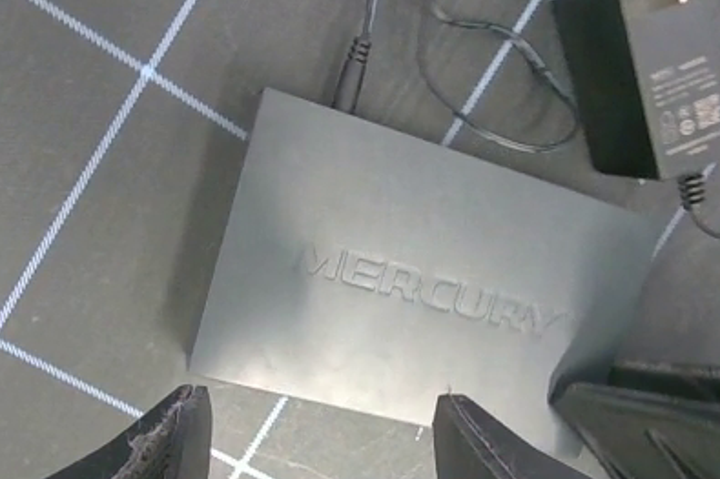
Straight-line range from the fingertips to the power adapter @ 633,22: 174mm.
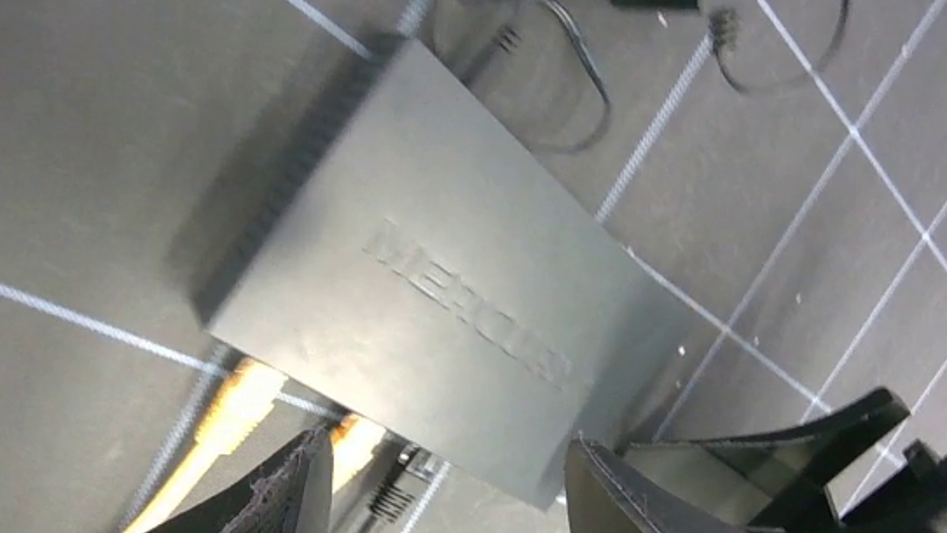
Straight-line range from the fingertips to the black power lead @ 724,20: 161mm.
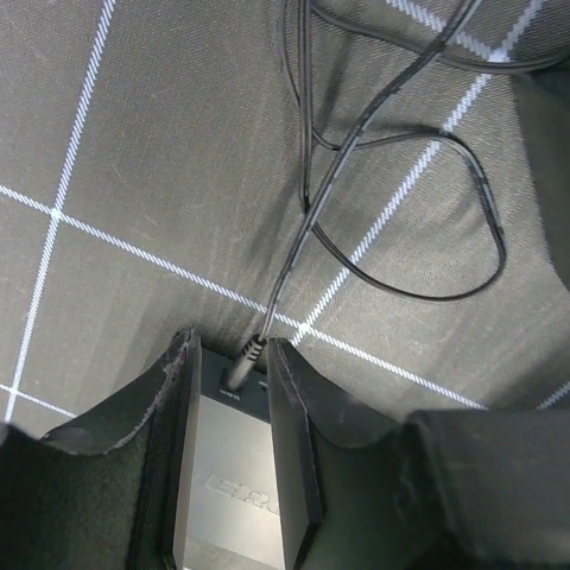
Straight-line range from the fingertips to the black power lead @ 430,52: 102mm.
